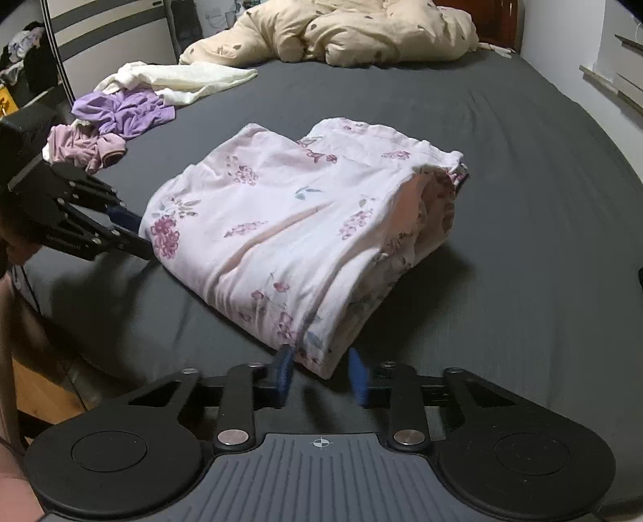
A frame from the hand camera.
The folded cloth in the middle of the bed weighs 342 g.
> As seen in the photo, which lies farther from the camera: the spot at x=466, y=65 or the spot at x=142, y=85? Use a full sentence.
For the spot at x=466, y=65 versus the spot at x=142, y=85, the deeper object is the spot at x=466, y=65.
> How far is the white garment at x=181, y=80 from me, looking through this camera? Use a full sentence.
The white garment at x=181, y=80 appears at a camera distance of 534 mm.
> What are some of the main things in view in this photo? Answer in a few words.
Bed, folded fabrics, bedding, grippers
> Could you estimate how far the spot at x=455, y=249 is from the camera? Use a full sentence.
The distance between the camera and the spot at x=455, y=249 comes out to 249 mm.
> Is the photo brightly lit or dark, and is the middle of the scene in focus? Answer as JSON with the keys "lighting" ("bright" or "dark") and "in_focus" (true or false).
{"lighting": "bright", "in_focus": true}
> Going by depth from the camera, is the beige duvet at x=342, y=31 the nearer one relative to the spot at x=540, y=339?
nope
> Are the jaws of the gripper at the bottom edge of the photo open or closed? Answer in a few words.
Open
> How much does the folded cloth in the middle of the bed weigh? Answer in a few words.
342 g
